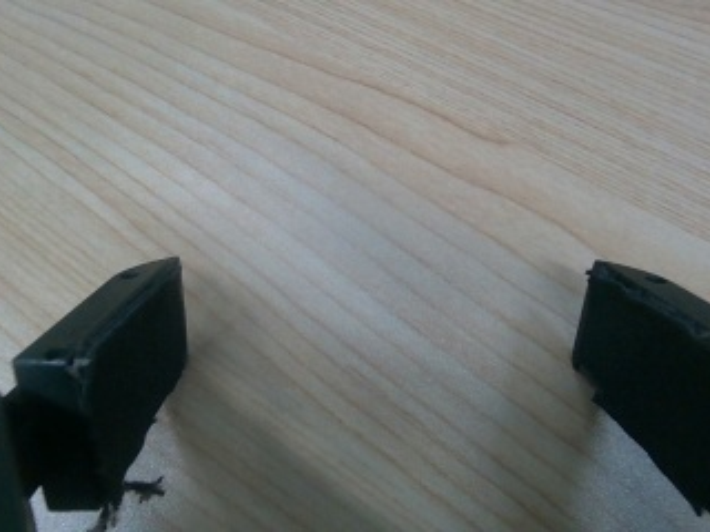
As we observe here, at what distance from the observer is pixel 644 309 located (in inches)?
3.05

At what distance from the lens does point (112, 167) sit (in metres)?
0.14

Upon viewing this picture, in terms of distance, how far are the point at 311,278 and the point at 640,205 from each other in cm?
9.1

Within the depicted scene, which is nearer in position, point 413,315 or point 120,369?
point 120,369

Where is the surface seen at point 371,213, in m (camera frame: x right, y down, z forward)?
(0.004, -0.014, 0.131)

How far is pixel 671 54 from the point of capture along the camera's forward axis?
0.16 meters

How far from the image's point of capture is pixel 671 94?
0.15m

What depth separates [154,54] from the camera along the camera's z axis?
0.15 metres

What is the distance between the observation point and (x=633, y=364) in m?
0.08

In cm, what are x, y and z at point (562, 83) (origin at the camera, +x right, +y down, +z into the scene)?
(6.4, -5.6, 15.1)

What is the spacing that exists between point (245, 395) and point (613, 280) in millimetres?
80

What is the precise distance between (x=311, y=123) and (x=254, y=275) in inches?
2.01

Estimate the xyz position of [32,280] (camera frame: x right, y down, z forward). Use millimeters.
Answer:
(-86, 4, 123)

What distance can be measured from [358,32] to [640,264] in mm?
110

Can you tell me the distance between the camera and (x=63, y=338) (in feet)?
0.21

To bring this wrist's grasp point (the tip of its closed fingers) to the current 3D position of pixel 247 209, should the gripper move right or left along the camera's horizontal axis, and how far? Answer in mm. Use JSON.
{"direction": "left", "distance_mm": 33}

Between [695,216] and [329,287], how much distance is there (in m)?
0.10

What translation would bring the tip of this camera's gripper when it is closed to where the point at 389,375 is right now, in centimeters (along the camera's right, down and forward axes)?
(0.5, 1.9, 0.1)

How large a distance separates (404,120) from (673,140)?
7.7cm

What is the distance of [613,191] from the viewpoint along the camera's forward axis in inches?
5.30

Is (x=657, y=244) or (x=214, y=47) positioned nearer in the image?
(x=657, y=244)

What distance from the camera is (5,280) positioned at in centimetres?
12.3

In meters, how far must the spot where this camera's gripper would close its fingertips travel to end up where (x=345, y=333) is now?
0.01

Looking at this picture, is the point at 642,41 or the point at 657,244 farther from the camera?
the point at 642,41

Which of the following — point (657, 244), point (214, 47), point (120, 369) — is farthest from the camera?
point (214, 47)

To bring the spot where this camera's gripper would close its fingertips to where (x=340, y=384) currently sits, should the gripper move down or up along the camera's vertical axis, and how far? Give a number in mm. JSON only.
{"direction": "down", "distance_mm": 21}

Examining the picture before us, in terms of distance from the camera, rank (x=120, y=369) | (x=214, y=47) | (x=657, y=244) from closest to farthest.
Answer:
(x=120, y=369), (x=657, y=244), (x=214, y=47)
